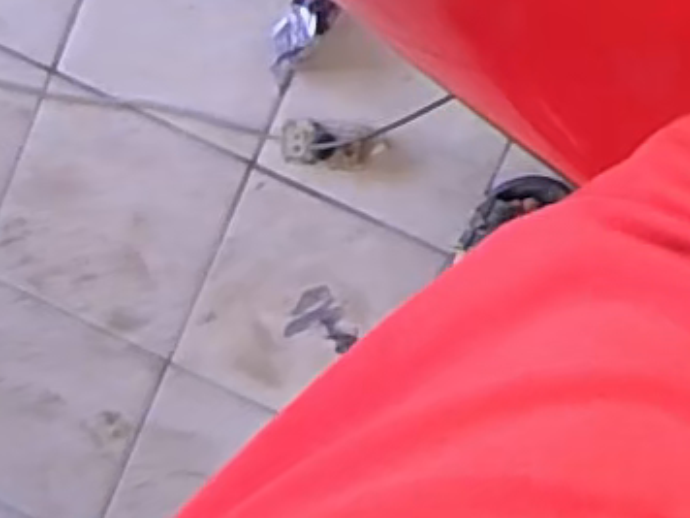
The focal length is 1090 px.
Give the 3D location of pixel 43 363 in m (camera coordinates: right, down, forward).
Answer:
(-0.414, 0.142, 1.539)

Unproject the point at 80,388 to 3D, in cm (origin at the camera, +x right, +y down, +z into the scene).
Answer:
(-36.1, 17.6, 153.1)

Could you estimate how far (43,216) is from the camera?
1.491 m

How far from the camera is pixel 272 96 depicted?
1464mm

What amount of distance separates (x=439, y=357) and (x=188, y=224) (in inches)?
48.82

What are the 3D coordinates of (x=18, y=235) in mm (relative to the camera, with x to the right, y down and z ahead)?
(-437, -33, 1489)

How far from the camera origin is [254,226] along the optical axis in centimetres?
148.9

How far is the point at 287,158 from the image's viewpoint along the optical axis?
1.405 m

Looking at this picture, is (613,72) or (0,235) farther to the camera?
(0,235)

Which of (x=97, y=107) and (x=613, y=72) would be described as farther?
(x=97, y=107)

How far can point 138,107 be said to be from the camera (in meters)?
1.471

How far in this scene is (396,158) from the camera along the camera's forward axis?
1.477 meters

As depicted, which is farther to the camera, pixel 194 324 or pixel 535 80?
pixel 194 324

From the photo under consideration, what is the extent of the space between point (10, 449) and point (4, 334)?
0.522 feet

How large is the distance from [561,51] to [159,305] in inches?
37.75

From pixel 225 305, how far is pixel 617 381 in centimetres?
129.7

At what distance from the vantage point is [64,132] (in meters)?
1.464

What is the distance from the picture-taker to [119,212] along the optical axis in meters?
1.491

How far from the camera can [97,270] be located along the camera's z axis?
1.513 m

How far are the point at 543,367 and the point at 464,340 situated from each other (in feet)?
0.085

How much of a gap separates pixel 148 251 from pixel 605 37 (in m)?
0.959
